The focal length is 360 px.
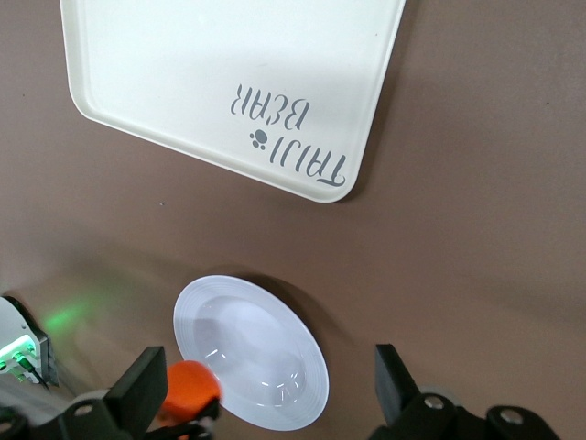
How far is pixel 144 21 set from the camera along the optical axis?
1.213 ft

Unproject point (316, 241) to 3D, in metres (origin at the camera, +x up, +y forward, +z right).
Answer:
(-0.021, 0.367, 0.022)

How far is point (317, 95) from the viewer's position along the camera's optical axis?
0.313 m

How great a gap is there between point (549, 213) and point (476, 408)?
20.9 cm

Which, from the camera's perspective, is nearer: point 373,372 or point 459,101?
point 459,101

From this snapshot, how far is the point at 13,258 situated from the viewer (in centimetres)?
69.2

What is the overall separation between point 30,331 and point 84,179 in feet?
1.500

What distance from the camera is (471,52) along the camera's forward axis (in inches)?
10.01

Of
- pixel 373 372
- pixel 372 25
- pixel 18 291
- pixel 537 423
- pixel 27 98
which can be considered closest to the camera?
pixel 537 423

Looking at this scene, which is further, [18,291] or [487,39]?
[18,291]

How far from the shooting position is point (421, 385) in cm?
36.9

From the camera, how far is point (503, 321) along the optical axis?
0.308m

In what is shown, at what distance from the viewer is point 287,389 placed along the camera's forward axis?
43.5cm

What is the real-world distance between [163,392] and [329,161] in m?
0.238

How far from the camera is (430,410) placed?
101 millimetres

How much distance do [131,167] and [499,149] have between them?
0.411 meters

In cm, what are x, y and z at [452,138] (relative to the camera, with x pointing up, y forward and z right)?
(6.5, 27.8, 12.4)

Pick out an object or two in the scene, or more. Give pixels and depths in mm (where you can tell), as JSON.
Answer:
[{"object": "orange", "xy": [188, 390]}, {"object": "plate", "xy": [252, 353], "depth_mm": 452}]
